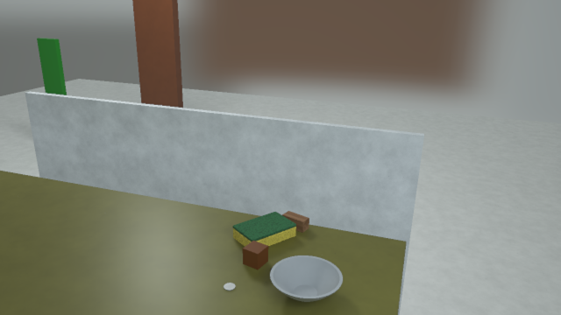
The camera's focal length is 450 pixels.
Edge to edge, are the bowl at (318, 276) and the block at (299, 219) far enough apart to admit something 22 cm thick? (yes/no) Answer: no
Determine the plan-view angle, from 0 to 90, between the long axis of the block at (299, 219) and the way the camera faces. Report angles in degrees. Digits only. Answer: 54
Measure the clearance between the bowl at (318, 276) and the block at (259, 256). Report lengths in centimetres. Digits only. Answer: 5
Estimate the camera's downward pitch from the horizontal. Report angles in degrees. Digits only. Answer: 20
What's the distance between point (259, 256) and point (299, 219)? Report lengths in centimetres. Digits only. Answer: 17
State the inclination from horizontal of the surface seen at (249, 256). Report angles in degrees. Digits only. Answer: 89
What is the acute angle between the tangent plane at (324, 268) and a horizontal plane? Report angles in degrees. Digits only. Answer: 48
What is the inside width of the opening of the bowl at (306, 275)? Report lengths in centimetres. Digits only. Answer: 11
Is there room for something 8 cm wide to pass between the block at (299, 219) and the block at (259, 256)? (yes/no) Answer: yes
